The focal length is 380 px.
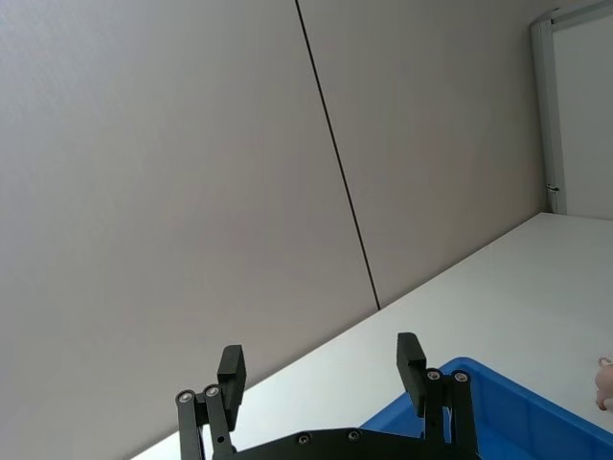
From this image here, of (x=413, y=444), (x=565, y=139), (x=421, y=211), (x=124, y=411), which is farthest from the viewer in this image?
(x=565, y=139)

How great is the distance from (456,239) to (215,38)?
498 millimetres

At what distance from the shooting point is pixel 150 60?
1.352ft

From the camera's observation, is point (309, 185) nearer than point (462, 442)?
No

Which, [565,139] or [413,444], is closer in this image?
[413,444]

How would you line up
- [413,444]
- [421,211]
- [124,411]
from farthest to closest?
[421,211]
[124,411]
[413,444]

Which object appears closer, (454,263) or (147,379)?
(147,379)

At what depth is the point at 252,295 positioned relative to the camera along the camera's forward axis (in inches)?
19.74

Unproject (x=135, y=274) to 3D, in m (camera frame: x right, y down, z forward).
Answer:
(-0.198, 0.058, 0.432)

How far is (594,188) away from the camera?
65.5 centimetres

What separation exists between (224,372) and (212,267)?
12.76 inches

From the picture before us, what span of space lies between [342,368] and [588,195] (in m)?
0.543

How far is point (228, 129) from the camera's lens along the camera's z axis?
0.460m

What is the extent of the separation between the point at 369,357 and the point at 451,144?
37.1 centimetres

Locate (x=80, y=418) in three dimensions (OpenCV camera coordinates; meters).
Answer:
(-0.255, 0.218, 0.420)

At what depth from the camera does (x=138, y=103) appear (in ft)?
1.353

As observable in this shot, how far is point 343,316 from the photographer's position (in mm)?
574

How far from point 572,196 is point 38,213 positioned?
0.827 metres

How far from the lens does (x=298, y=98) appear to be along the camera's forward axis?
1.626 ft

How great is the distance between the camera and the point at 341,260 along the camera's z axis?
0.558 m

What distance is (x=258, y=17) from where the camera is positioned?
0.457 m

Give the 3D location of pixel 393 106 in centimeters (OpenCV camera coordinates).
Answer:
(12.7, -17.6, 56.4)

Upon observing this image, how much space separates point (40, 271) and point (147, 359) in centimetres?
15.4
